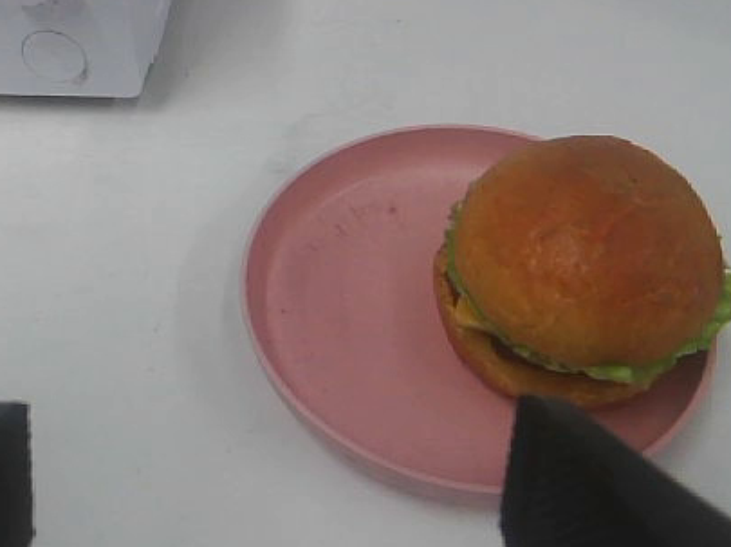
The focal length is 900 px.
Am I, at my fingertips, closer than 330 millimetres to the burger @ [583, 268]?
yep

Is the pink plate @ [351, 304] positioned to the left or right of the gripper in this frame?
right

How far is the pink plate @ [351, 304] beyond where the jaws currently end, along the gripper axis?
approximately 29.6 centimetres

